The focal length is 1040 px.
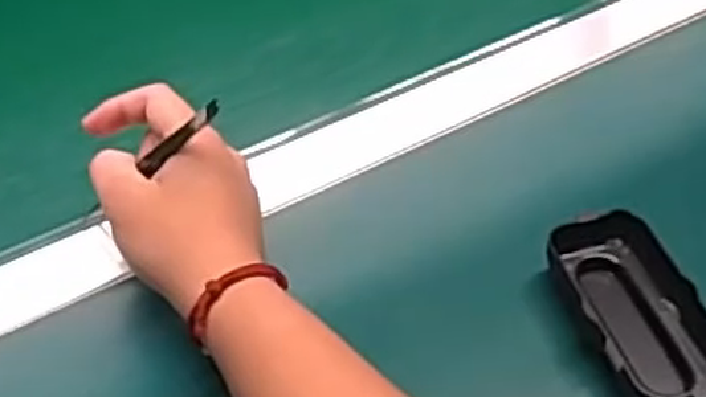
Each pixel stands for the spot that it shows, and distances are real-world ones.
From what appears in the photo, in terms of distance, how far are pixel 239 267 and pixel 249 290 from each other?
1.3 centimetres

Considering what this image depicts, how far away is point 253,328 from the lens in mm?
418

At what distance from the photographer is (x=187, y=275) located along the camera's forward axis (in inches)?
17.82

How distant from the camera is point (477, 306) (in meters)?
0.51

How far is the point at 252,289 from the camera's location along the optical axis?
433mm

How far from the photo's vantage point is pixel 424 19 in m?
1.44

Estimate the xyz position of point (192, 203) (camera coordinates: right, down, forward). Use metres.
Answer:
(-0.071, 0.002, 0.461)

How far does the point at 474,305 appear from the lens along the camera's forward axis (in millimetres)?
508

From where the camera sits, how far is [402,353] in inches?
19.22

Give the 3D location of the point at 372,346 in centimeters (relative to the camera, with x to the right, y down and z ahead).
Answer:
(0.9, 7.1, 49.1)

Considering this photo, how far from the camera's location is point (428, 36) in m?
1.45

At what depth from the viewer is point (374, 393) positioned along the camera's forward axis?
391 mm

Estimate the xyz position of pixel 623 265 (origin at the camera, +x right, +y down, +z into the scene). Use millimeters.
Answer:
(130, 33, 504)
